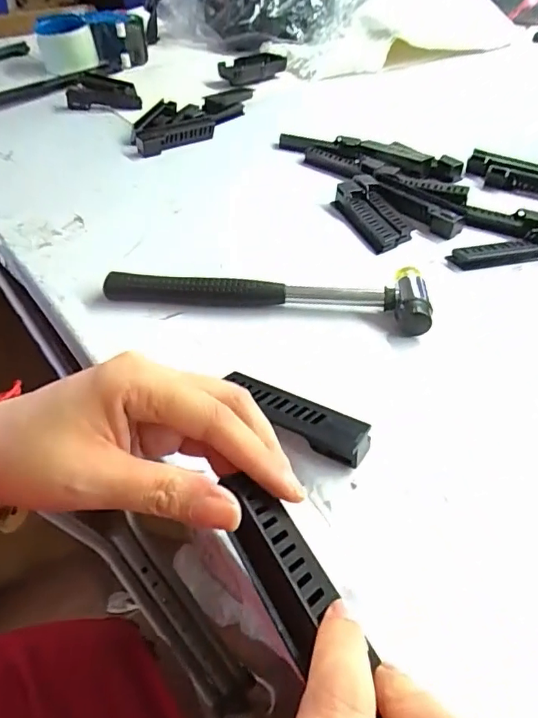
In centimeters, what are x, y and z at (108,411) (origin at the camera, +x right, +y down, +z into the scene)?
(-6.3, 2.0, 20.3)

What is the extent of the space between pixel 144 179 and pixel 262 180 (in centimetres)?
14.1

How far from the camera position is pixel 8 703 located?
37.6 centimetres

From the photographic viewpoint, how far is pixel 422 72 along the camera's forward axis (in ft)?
2.69

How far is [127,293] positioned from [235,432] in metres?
0.22

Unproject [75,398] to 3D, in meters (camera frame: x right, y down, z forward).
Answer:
(-0.077, 0.016, 0.205)

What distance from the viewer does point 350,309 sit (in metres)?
0.38

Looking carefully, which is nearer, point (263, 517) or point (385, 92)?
point (263, 517)

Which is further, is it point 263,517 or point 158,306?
point 158,306

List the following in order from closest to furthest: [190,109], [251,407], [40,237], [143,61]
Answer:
[251,407] < [40,237] < [190,109] < [143,61]

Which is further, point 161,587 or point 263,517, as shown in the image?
point 161,587

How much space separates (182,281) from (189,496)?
229 mm

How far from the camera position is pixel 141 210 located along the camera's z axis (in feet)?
2.16

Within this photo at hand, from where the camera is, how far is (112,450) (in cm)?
20.1

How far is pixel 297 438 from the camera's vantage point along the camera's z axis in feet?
0.96

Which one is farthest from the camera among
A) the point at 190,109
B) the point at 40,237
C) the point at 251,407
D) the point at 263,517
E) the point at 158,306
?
the point at 190,109

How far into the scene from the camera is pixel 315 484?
28.0cm

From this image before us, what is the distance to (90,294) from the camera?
1.290ft

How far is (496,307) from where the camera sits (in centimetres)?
39.7

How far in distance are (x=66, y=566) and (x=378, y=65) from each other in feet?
3.33

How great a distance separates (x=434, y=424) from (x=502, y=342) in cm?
10.3

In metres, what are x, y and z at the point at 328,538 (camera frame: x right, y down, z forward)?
(0.030, 0.091, 0.263)

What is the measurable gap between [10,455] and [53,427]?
0.02 m
